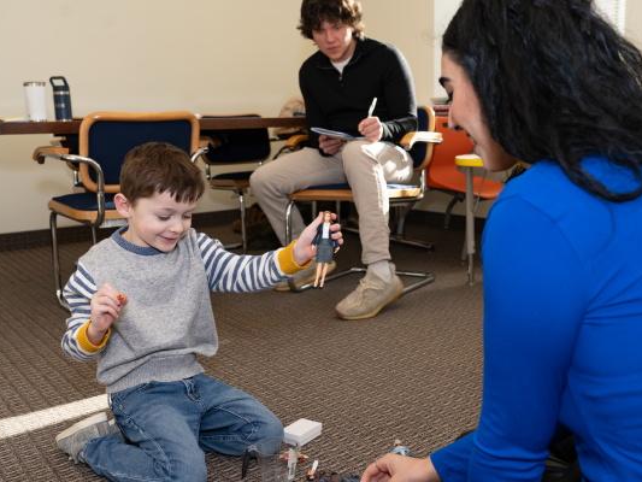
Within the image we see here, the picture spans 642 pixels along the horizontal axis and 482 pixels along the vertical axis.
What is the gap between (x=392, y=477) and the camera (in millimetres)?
798

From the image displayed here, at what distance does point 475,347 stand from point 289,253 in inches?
36.4

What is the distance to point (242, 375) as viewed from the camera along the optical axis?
1835 millimetres

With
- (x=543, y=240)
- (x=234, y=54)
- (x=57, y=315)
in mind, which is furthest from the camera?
(x=234, y=54)

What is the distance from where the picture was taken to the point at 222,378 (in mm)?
1809

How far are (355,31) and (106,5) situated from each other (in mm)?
2106

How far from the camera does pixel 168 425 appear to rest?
1240mm

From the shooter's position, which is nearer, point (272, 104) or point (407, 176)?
point (407, 176)

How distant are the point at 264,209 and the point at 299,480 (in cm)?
164

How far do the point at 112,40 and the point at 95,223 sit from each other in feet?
7.34

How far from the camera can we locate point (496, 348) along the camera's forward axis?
0.62 meters

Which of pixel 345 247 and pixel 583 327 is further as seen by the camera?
pixel 345 247

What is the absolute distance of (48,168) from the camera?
13.1 feet

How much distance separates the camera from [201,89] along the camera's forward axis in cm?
447

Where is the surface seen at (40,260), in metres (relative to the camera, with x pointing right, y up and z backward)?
(-1.61, -0.11, -3.57)

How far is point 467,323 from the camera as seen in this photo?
2.26 metres

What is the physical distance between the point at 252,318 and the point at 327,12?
1.28m

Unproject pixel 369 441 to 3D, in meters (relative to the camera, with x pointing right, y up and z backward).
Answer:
(0.11, -0.46, -1.43)

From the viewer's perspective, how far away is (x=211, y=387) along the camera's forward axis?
1400 millimetres

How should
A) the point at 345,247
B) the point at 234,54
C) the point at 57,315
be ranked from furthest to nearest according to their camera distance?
the point at 234,54
the point at 345,247
the point at 57,315

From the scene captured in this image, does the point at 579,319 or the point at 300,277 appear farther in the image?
the point at 300,277

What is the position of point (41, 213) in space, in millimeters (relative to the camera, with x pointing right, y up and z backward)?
(-1804, 175, -4020)

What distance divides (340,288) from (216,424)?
1461mm
